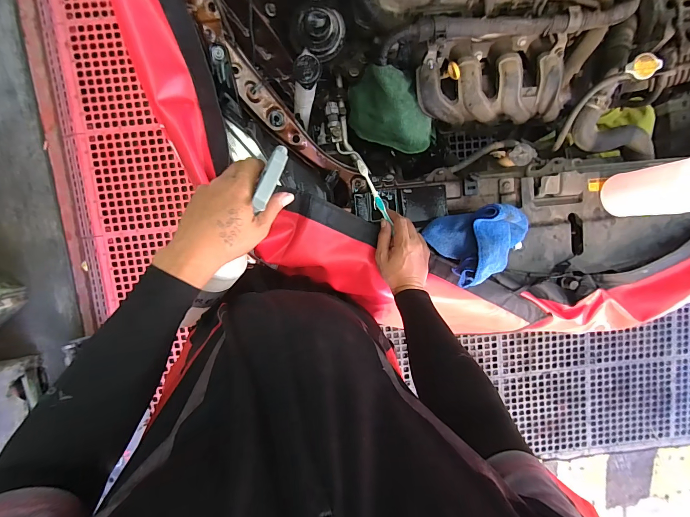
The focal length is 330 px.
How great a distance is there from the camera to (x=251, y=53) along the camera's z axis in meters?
0.62

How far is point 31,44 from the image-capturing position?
1.17m

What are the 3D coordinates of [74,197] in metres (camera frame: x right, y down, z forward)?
(-1.034, -0.232, 1.268)

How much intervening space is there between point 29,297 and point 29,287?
41 mm

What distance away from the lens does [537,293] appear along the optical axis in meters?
0.64

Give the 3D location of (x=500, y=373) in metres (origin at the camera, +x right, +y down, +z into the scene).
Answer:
(0.657, 0.486, 1.399)

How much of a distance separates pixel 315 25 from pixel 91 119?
107.3cm

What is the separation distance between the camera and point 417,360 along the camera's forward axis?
48.6 cm

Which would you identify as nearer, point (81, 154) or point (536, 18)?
point (536, 18)

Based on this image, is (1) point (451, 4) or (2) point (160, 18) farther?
(1) point (451, 4)

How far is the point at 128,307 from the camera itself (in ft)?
1.12

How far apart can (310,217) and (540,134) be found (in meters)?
0.80

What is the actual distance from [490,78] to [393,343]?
1.914ft

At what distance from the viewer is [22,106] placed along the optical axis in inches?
47.29

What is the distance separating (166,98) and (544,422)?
1.78 metres

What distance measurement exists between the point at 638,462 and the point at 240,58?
2.10 metres

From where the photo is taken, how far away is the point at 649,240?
650 millimetres

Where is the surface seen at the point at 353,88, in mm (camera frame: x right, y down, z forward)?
(19, -377, 735)

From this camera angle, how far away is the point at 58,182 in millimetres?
1267

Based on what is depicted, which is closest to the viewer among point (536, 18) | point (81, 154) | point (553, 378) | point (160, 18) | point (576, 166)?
point (160, 18)

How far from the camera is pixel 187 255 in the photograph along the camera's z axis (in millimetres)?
342

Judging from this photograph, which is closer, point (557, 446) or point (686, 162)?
point (686, 162)

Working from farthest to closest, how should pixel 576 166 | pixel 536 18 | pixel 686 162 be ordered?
pixel 576 166 → pixel 536 18 → pixel 686 162
